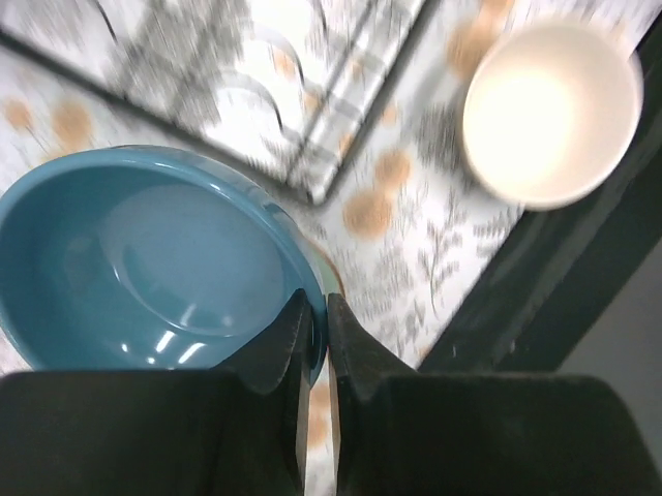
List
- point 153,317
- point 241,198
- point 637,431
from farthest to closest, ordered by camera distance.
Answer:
point 153,317, point 241,198, point 637,431

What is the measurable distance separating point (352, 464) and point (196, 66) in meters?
0.30

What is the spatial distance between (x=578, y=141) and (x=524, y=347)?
0.618 ft

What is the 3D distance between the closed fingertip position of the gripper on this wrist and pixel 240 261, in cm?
3.5

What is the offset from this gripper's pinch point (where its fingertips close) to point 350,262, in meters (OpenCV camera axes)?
(0.024, -0.009, 0.193)

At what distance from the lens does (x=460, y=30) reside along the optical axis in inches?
11.73

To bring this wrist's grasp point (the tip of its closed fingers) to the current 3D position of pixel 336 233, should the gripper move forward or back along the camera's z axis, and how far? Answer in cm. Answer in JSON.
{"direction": "forward", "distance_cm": 18.5}

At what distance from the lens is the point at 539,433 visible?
3.0cm

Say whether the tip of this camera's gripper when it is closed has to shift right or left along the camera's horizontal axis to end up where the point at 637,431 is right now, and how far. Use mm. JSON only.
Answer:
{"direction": "right", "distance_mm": 26}

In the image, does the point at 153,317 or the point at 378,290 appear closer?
the point at 153,317

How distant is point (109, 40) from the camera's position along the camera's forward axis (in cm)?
28.7

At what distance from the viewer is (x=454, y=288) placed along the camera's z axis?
0.35m

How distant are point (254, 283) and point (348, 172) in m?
0.18

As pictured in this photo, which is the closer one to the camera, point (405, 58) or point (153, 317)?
point (153, 317)

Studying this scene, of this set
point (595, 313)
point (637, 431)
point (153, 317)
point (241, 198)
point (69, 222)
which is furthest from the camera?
point (595, 313)

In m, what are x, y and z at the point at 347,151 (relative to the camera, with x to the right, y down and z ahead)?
(0.019, -0.078, 0.317)

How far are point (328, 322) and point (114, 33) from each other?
286 millimetres

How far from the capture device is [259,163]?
0.32m

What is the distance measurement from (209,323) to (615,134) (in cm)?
28.2

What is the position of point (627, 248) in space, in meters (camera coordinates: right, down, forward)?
(0.267, -0.003, 0.351)

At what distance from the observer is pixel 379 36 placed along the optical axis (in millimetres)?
296

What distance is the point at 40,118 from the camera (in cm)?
29.9

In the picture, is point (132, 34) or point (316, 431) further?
point (316, 431)

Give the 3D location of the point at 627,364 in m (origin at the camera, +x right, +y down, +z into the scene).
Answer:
(0.292, 0.108, 0.385)

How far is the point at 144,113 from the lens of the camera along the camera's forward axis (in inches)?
11.87

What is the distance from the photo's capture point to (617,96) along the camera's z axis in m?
0.26

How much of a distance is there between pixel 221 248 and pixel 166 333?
50 millimetres
